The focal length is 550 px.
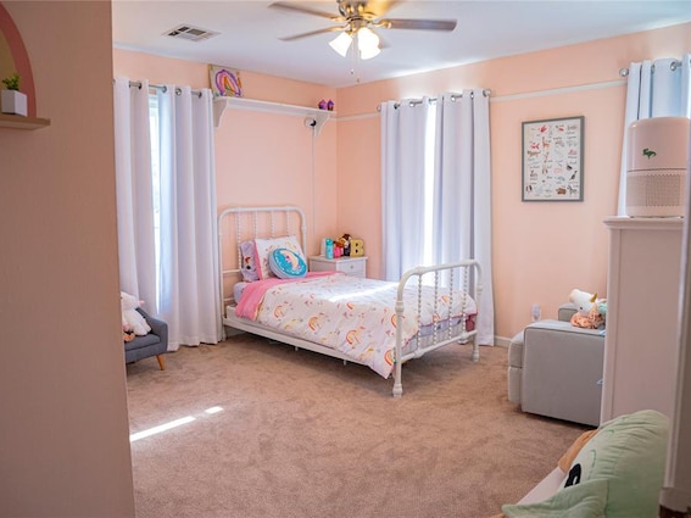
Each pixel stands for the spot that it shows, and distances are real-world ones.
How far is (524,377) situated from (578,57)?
2.61 metres

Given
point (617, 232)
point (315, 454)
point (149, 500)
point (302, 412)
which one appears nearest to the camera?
point (617, 232)

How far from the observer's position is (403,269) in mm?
5524

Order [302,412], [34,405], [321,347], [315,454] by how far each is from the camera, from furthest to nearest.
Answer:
[321,347], [302,412], [315,454], [34,405]

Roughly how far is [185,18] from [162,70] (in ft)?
3.57

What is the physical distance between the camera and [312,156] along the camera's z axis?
5.87 metres

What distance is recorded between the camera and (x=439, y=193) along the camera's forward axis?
5135 mm

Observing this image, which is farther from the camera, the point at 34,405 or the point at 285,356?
the point at 285,356

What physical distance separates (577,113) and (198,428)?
3643mm

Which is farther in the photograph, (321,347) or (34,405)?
(321,347)

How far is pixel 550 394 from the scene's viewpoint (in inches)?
127

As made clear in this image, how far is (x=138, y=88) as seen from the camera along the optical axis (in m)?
4.42

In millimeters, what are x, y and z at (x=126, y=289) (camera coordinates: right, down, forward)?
(-1761, 245, 4381)

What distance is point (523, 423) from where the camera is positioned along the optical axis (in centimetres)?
324

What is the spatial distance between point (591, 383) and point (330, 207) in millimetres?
3638

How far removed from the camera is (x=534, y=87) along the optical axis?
459 centimetres

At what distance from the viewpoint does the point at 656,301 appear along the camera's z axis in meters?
1.81

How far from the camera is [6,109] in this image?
1133mm

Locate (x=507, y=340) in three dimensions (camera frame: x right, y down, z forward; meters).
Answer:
(1.44, 0.73, 4.91)

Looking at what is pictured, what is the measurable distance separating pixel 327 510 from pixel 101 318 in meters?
1.44

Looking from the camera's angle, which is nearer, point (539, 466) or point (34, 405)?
point (34, 405)

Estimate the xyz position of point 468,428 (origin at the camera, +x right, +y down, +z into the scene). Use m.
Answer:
(0.71, 0.97, 3.17)

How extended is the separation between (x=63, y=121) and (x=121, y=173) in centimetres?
321
